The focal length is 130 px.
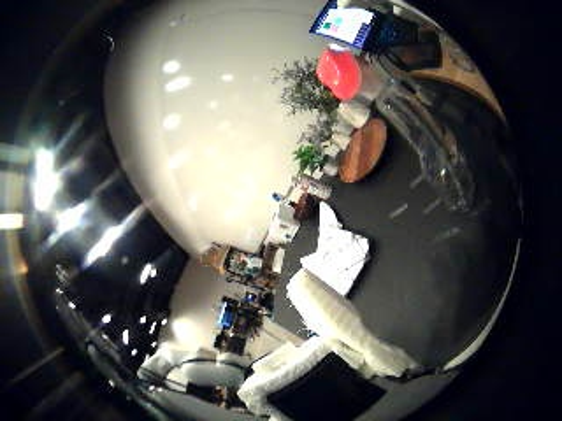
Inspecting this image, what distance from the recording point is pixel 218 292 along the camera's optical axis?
403.8cm

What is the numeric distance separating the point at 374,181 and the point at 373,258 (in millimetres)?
228

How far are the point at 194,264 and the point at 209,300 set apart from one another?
63.80 inches

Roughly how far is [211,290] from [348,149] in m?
5.551

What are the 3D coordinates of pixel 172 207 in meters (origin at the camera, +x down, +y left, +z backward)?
(0.005, 2.360, -2.446)

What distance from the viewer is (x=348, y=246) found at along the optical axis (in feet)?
0.997

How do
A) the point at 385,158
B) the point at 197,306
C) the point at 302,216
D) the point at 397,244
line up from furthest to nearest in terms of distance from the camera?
1. the point at 197,306
2. the point at 302,216
3. the point at 385,158
4. the point at 397,244

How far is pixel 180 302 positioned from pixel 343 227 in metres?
6.030

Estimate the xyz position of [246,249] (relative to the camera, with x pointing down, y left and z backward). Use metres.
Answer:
(0.778, 0.608, -2.343)

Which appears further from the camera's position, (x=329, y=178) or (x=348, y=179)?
(x=329, y=178)

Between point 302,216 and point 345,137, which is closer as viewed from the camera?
point 345,137

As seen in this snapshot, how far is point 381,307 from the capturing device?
0.174 m

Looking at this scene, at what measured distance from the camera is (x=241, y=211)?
160.1 centimetres

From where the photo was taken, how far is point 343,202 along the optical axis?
49.5 centimetres

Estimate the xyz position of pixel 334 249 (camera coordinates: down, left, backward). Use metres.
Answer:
(0.119, -0.154, -0.350)

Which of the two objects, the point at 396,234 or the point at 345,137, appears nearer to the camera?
the point at 396,234

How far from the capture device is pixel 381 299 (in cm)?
18.6

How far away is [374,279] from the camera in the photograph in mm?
229

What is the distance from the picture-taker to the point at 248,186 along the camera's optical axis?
131.0cm

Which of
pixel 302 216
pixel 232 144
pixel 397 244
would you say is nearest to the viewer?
pixel 397 244

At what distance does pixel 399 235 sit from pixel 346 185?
33.7 centimetres

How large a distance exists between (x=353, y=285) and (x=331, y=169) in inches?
19.85

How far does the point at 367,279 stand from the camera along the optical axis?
0.811 feet
